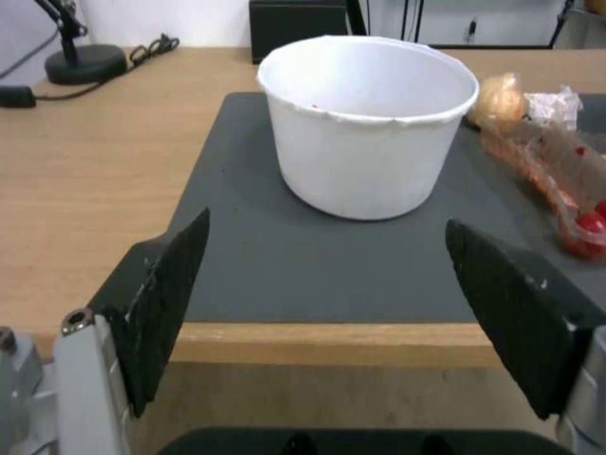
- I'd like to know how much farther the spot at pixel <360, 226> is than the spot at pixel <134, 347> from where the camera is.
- 233 millimetres
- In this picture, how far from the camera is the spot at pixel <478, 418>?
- 941 millimetres
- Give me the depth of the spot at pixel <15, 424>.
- 68 millimetres
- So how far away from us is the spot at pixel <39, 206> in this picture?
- 333 millimetres
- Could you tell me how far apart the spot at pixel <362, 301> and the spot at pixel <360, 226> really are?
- 75 millimetres
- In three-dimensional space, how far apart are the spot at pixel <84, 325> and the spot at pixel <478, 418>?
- 1131 millimetres
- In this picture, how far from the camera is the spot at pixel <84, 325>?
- 72 millimetres
